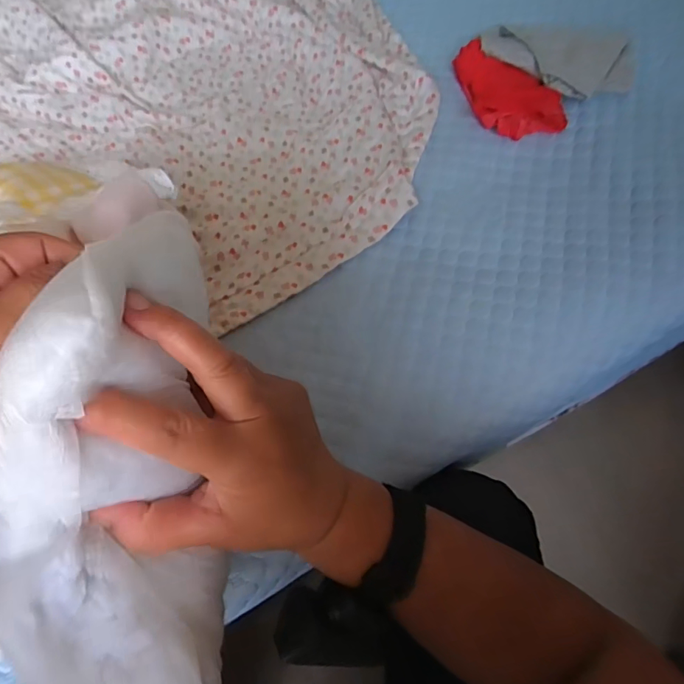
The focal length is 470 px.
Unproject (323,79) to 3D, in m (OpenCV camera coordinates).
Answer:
(-0.023, -0.337, 0.588)

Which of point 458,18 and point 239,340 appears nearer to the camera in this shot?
point 239,340

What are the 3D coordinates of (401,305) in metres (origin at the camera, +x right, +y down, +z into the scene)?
(0.057, -0.036, 0.450)

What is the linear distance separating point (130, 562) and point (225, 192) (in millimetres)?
403

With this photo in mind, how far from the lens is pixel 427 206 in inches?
19.78

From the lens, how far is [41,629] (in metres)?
0.199

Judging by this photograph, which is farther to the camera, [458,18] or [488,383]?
[458,18]

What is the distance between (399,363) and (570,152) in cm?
31.5

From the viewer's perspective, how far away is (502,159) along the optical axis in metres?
0.525

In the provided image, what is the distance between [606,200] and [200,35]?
1.878ft

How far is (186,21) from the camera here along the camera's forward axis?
631 mm

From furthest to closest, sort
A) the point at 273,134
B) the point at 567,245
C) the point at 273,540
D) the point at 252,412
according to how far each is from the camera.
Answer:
the point at 273,134, the point at 567,245, the point at 273,540, the point at 252,412

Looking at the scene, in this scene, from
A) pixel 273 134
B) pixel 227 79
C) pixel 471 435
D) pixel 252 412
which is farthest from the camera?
pixel 227 79

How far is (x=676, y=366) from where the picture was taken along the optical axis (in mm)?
934

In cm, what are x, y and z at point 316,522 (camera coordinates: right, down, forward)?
(-1.4, 9.5, 25.1)

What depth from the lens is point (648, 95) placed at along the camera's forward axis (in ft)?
1.640

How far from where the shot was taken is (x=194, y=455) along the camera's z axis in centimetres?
20.0

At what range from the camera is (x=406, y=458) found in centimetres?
39.8

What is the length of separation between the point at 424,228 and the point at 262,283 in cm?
18.0

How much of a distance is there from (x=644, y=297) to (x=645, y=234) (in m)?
0.064

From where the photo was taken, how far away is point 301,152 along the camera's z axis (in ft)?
1.786

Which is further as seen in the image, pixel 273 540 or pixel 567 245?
pixel 567 245

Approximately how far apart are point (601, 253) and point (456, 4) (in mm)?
464
